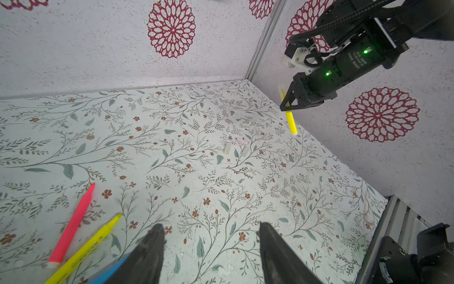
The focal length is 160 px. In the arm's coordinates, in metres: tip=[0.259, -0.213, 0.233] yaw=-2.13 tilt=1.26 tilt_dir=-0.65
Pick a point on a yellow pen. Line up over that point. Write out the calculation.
Yellow pen: pixel (67, 271)
Spot straight below the gripper: (174, 281)
Offset right in the picture ≈ -0.150 m
Offset up in the picture ≈ 0.006 m
Picture right, in the arm's axes = (cos(yaw), sin(yaw)) = (cos(-2.13), sin(-2.13)) = (-0.531, -0.848)
Picture up, in the arm's axes = (-sin(yaw), cos(yaw)) = (0.848, -0.531)
Move = offset right × picture right + offset up × picture up = -0.150 × (-0.531, -0.848) + 0.006 × (0.848, -0.531) = (0.085, 0.124) m
New position = tip + move = (0.259, -0.213) + (0.085, 0.124) = (0.344, -0.089) m
Distance to move = √(0.085² + 0.124²) = 0.150 m
Already lined up (within 0.02 m)? 0.150 ≥ 0.02, so no
